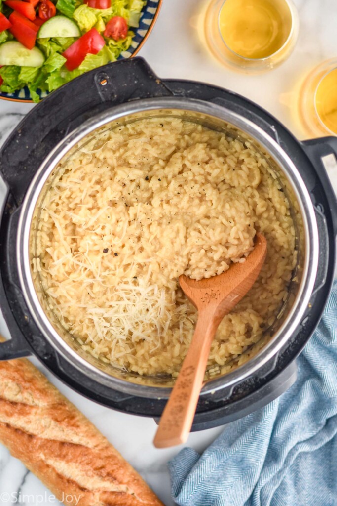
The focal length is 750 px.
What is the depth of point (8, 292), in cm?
62.9
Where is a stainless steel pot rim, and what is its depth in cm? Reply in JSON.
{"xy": [214, 113], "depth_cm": 60.5}
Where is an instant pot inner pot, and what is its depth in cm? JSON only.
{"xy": [102, 362], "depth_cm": 65.0}
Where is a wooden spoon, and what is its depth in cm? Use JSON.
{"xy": [206, 327], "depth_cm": 61.0}
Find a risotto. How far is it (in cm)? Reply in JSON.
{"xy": [160, 240], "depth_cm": 64.5}
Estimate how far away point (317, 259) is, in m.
0.606
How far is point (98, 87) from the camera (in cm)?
61.1
